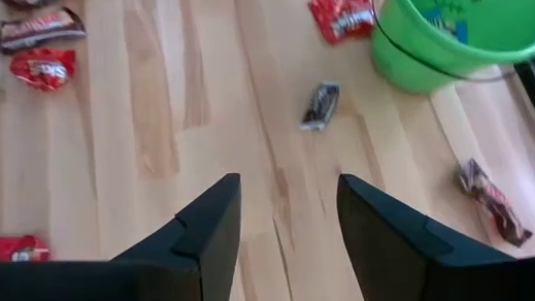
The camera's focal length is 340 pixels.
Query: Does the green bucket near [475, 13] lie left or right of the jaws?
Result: right
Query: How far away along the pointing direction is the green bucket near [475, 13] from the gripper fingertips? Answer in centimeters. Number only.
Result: 32.1
